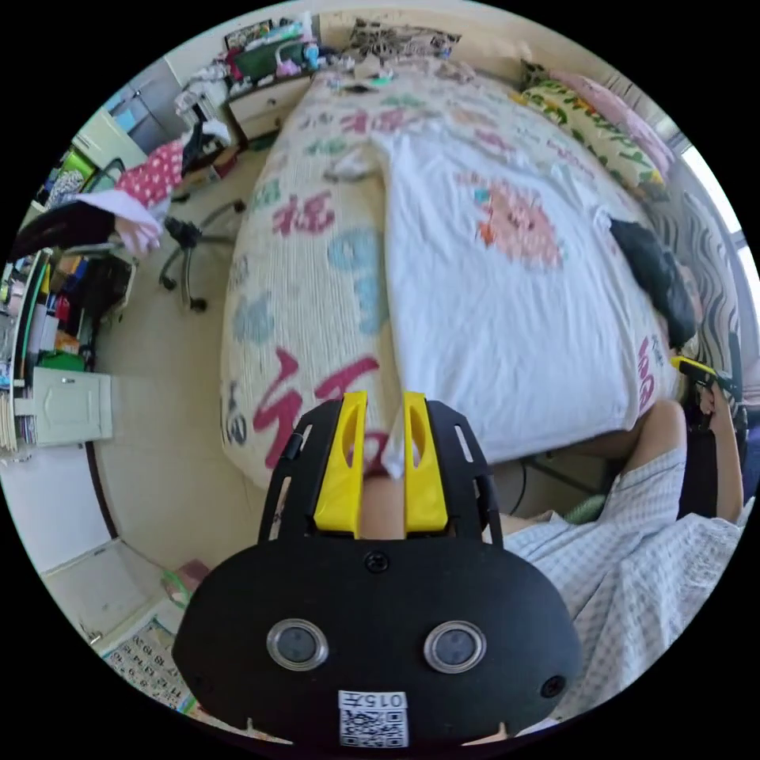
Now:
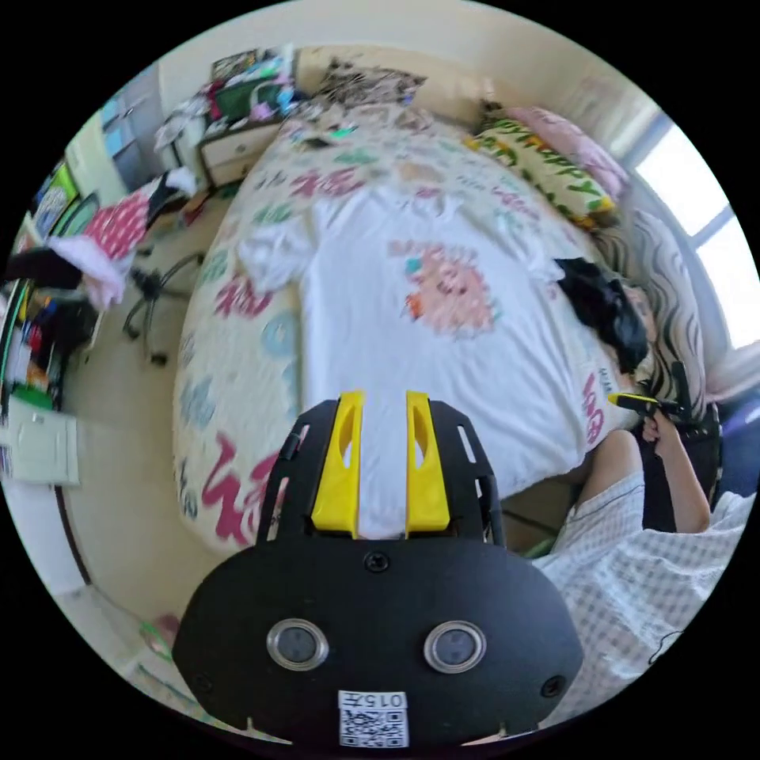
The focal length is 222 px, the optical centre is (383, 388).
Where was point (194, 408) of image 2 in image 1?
[250, 326]
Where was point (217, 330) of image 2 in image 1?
[275, 248]
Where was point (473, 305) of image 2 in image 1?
[541, 242]
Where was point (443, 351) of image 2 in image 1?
[517, 280]
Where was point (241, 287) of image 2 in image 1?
[299, 208]
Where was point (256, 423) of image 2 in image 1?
[323, 337]
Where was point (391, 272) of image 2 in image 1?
[460, 199]
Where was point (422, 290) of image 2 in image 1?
[492, 220]
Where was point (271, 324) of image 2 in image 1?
[336, 240]
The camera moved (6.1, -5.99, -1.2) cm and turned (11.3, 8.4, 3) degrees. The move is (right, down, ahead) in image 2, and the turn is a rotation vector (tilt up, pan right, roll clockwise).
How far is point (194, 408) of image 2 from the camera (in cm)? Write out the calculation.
In image 1: (250, 326)
Lens distortion: too large to triangulate
Depth: about 28.8 cm
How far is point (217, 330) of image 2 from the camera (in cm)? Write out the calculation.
In image 1: (275, 248)
Lens distortion: too large to triangulate
Depth: about 32.8 cm
